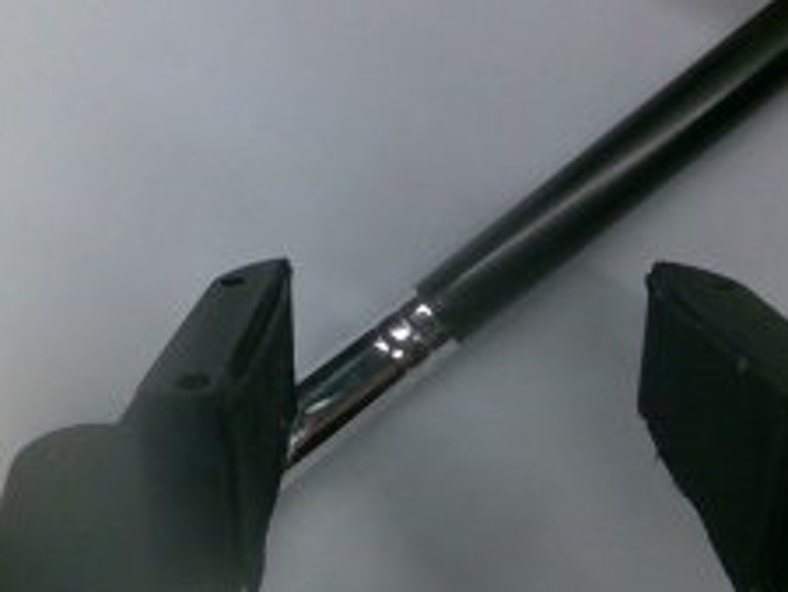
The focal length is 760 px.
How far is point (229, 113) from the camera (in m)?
0.135
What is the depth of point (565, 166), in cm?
12.4
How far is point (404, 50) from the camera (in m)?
0.129
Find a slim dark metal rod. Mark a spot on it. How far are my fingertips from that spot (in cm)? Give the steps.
Where the fingertips would meet: pixel (461, 315), depth ≈ 11.2 cm
Slim dark metal rod: pixel (782, 40), depth ≈ 10.9 cm
Ahead = object depth - fingertip depth = 10.9 - 11.2 = -0.3 cm
Right of the fingertips ≈ 4.6 cm
Down from the fingertips ≈ -4.0 cm
Total distance = √(ahead² + right² + down²) = √((-0.3)² + 4.6² + (-4.0)²) = 6.1 cm
